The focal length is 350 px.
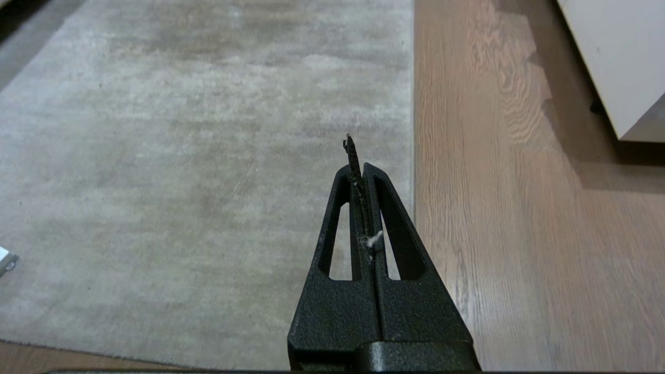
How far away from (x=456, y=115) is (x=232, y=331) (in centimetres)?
83.1

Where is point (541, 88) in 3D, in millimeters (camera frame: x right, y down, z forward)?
(653, -308, 1073)

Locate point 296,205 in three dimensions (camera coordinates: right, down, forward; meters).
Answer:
(-0.090, 0.048, 0.868)

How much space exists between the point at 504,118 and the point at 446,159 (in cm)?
24.5

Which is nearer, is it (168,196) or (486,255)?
(486,255)

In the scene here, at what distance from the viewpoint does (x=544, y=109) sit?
1.02 m

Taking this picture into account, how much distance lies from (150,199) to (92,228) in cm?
15.3

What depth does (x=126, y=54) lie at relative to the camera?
126.0 centimetres

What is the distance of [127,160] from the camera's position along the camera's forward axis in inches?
38.50

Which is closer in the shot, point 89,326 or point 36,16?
point 89,326

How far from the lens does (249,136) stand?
100.9 centimetres

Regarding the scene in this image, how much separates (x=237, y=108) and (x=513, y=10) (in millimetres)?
1101

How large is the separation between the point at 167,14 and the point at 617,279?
170.9cm

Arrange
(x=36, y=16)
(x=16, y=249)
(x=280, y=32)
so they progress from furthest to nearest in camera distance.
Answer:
(x=36, y=16) > (x=280, y=32) > (x=16, y=249)

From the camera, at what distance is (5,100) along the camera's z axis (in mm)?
1144

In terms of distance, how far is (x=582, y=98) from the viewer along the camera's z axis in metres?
1.04

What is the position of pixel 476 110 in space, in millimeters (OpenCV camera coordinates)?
(430, -226, 1028)

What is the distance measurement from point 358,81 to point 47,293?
1.00m

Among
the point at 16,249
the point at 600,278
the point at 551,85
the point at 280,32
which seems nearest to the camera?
the point at 600,278

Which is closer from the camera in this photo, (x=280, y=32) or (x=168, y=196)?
(x=168, y=196)

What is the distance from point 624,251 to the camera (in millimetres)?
761

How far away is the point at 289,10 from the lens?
1376mm

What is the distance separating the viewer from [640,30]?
2.469 ft
